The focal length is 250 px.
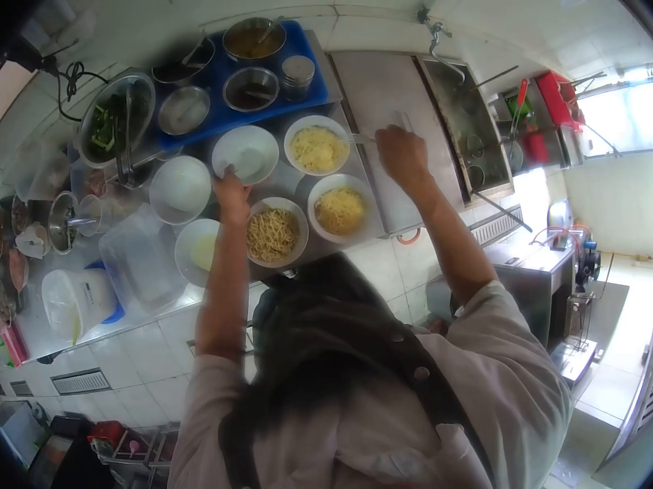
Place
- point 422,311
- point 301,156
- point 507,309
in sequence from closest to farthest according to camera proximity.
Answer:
point 507,309 < point 301,156 < point 422,311

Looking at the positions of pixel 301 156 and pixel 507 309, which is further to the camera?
pixel 301 156

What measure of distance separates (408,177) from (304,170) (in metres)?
0.266

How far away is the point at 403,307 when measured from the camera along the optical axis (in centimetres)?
170.7

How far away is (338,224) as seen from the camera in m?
0.578

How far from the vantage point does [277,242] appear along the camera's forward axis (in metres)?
0.549

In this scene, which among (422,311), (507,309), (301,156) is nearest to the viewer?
(507,309)

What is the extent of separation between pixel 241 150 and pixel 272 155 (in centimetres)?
7.6

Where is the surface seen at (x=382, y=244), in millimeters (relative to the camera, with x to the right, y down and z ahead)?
(373, 2, 1643)

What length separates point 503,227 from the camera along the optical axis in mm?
2014

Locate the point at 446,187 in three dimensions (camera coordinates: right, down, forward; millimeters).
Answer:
(388, -186, 733)

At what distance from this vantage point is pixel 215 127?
44.0 cm

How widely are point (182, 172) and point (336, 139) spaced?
373 mm

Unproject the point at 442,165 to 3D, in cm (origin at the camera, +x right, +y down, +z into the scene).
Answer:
(37.1, -25.8, 72.1)

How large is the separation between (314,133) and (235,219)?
11.07 inches

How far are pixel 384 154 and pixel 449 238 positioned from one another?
0.577ft

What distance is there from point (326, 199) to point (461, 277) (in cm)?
34.3

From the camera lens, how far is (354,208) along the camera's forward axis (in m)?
0.591

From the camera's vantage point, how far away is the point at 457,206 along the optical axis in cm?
73.5

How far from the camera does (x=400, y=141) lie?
0.388 m

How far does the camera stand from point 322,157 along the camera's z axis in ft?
1.838
